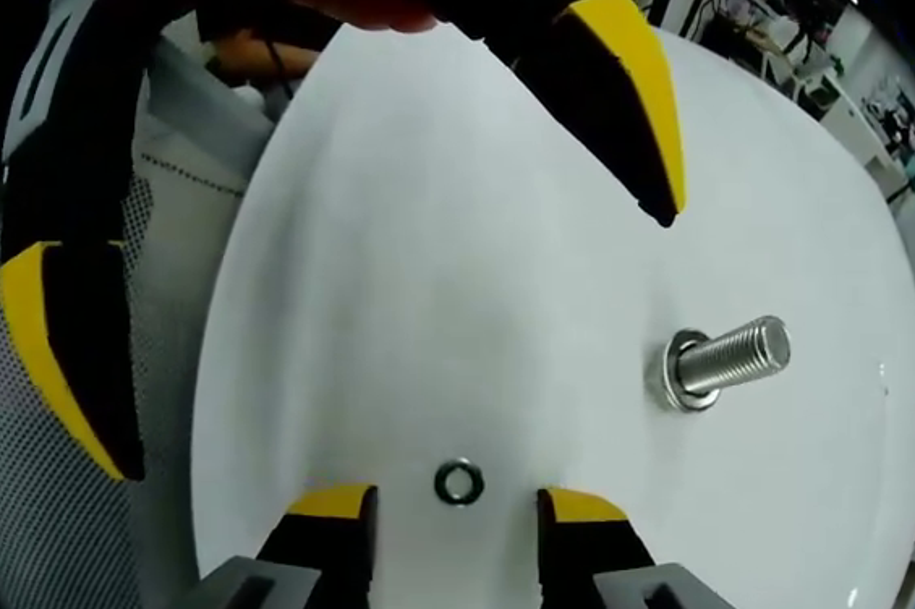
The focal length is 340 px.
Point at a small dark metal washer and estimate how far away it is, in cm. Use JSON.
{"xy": [457, 499], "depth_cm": 12.3}
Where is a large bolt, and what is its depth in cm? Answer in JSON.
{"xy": [698, 365], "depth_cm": 10.3}
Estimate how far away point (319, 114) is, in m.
0.18
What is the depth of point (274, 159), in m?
0.18
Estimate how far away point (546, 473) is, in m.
0.12
